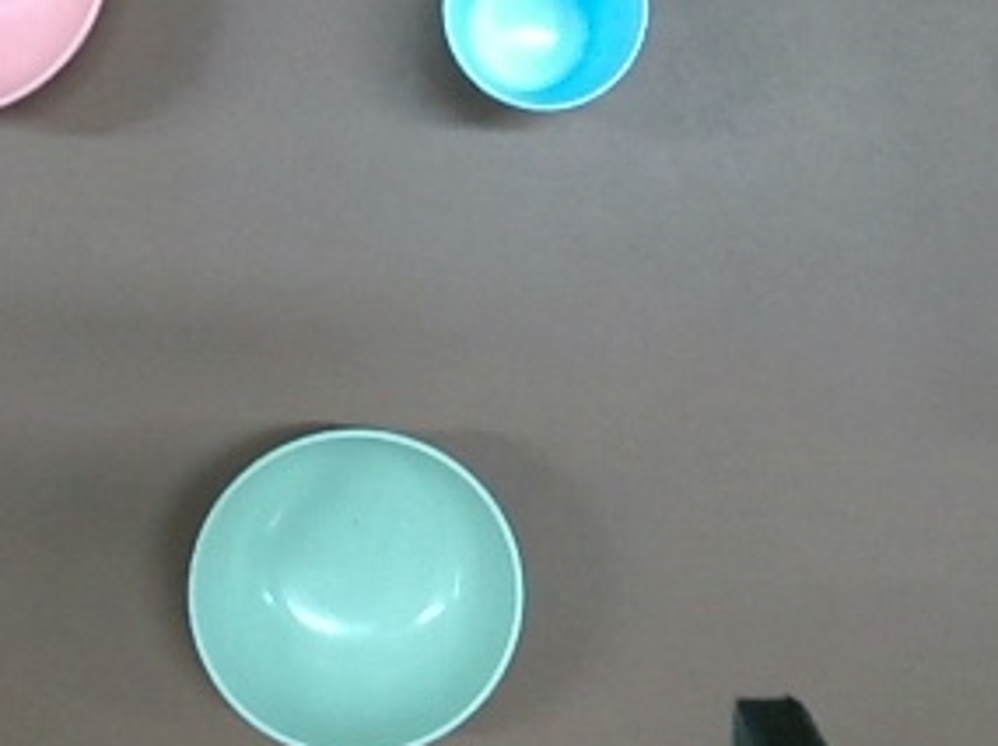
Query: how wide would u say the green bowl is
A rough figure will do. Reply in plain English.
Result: The green bowl is roughly 5 inches across.
